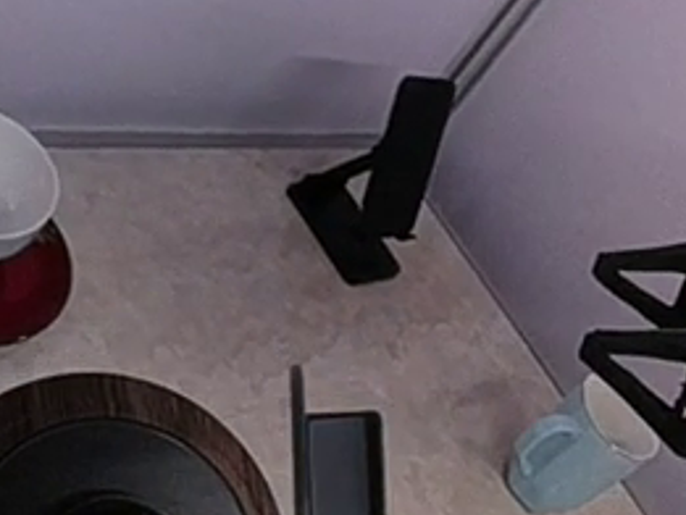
[request] how about the surface at (503, 137), is it farther than 2000mm from the camera
Write 1 for yes and 0 for no.
[reply] 0
[request] Of the surface at (597, 440) and the surface at (201, 458), which is a longer way from the camera? Reply in plain English.
[reply] Looks like the surface at (597, 440).
[request] Depth of the surface at (243, 421) from the viewer? Reply in plain English.
[reply] 648mm or so.
[request] Find the distance between the surface at (235, 329) and the camera. Reply in plain English.
[reply] That's 701mm.
[request] What's the spatial distance between the surface at (201, 458) and the surface at (524, 482)? Reply in plain English.
[reply] About 568mm, straight-line.
[request] Distance of the surface at (524, 482) from the lens? Reply in plain English.
[reply] The surface at (524, 482) sits about 733mm away.
